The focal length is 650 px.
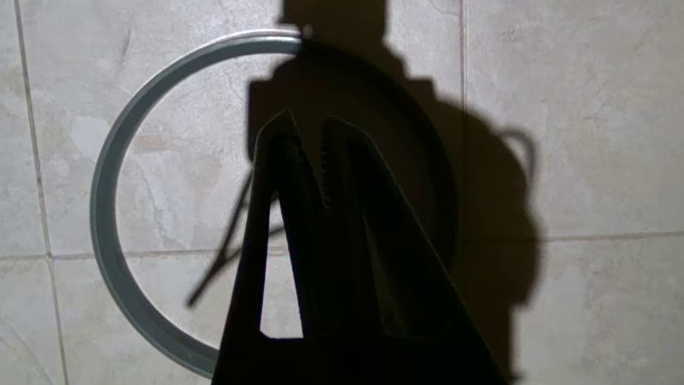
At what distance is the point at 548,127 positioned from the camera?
1.512 ft

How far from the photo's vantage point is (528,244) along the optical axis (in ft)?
1.575

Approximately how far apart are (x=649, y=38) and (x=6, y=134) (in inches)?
17.62

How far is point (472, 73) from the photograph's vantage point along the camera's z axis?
0.450m

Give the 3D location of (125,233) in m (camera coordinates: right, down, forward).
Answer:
(-0.160, 0.030, 0.465)

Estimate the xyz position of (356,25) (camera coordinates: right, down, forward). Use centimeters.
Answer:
(0.8, -11.3, 43.9)

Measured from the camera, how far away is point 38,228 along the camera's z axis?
1.514 ft

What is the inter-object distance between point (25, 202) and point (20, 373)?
0.139 m

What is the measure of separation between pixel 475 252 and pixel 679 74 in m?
0.179

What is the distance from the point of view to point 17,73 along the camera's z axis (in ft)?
1.424

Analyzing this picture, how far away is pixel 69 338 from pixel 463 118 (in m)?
0.334

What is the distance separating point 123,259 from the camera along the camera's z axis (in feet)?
1.537

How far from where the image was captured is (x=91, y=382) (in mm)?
493

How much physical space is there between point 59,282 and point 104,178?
0.298ft

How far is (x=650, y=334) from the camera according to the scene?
500mm

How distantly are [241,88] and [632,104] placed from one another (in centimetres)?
26.5

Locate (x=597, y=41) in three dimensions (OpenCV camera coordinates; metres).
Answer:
(0.167, -0.100, 0.449)

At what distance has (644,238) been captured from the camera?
48.2 cm
